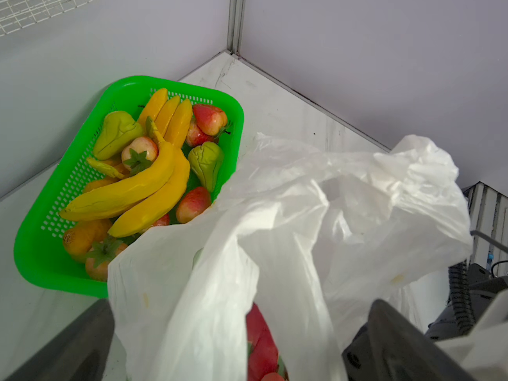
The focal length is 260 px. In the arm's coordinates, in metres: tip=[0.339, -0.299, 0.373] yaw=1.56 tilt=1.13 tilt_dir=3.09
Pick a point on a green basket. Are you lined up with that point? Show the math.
Green basket: pixel (38, 243)
Going straight down, the gripper lands at: (241, 317)
Gap right in the picture ≈ -0.247 m
Gap up in the picture ≈ 0.125 m
Picture right, in the arm's axes = (cos(yaw), sin(yaw)) = (cos(1.56), sin(1.56)) = (0.011, 1.000)
Picture up, in the arm's axes = (-sin(yaw), cos(yaw)) = (-1.000, 0.011)
Move = gap right · picture right + gap up · picture up = -0.247 · (0.011, 1.000) + 0.125 · (-1.000, 0.011) = (-0.128, -0.246) m
Goal = tip + move = (0.339, -0.299) + (-0.128, -0.246) = (0.211, -0.545) m
Length of the move = √((-0.128)² + (-0.246)²) = 0.277 m
Lined up (within 0.02 m)? 0.277 ≥ 0.02, so no
